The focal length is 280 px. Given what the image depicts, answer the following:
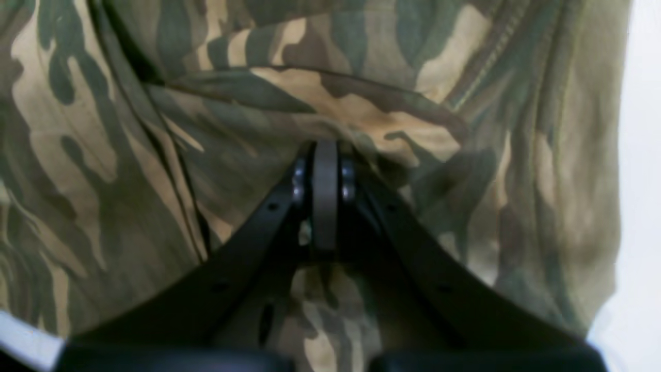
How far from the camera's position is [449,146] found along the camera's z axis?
107 mm

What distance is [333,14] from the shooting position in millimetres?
102

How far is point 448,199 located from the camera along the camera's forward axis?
110mm

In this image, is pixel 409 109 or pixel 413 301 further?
pixel 409 109

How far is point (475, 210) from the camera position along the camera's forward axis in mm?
110

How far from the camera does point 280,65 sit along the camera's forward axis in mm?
113

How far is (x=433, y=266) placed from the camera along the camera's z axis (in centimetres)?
6.3

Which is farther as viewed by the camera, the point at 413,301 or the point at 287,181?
the point at 287,181

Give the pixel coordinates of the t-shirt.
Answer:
(77, 129)

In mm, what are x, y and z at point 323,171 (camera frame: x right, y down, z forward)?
(-3, -5, 93)

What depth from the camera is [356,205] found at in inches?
3.53

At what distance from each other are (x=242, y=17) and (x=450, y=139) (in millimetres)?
93

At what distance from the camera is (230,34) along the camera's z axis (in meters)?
0.114

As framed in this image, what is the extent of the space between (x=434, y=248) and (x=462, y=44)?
2.76 inches

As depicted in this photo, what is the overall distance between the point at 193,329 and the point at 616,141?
5.11 inches

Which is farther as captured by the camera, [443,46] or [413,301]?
[443,46]

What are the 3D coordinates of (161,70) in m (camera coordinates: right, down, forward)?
(-0.072, -0.049, 0.120)
